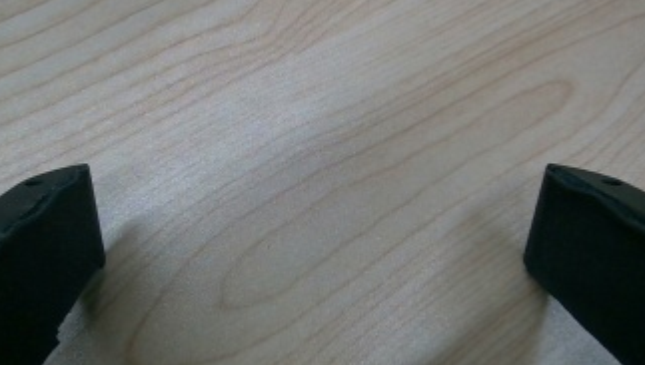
Comparing the spot at pixel x=360, y=178 and the spot at pixel x=550, y=208, the more distant object is the spot at pixel x=360, y=178.
The camera sees the spot at pixel x=146, y=20 at a depth of 11.7 centimeters.
The spot at pixel x=154, y=128 lies at roughly 10.4 centimeters from the camera.
The spot at pixel x=550, y=208 and the spot at pixel x=142, y=260 sit about 8.2 centimeters from each other.
The distance between the lens and the spot at pixel x=270, y=168 is 10.3 centimeters.
